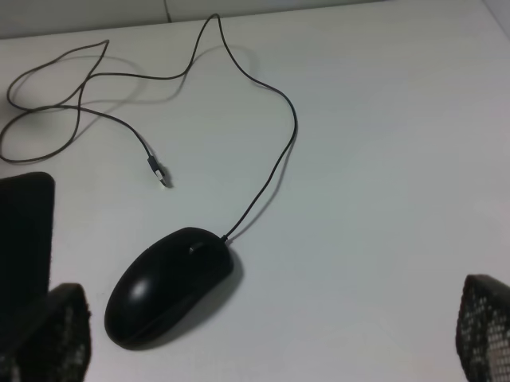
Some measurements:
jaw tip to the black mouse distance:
266 millimetres
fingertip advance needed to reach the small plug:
359 millimetres
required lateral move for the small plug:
left
